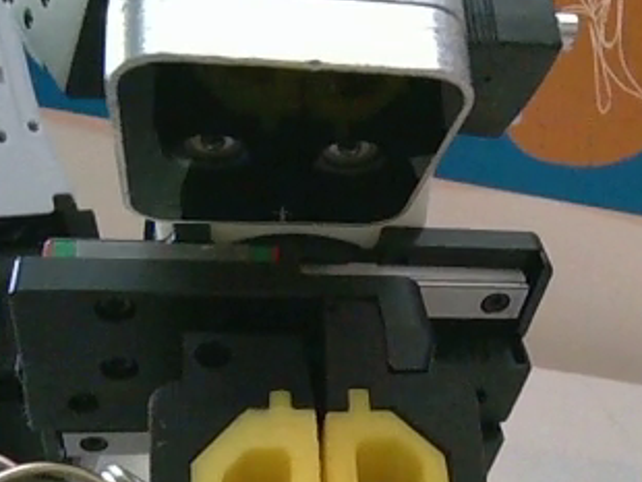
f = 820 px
Is the point at <164, 32> in excess of 60 millimeters from the lens?
=> yep
Is the point at <609, 309> in excess of 300 millimeters from the lens?
=> yep
Is the point at <359, 243> in excess of 350 millimeters from the lens?
=> nope
Is the point at <108, 420> in excess of 110 millimeters from the lens?
=> yep
Is the point at <174, 61> in excess of 50 millimeters from the lens?
=> yep
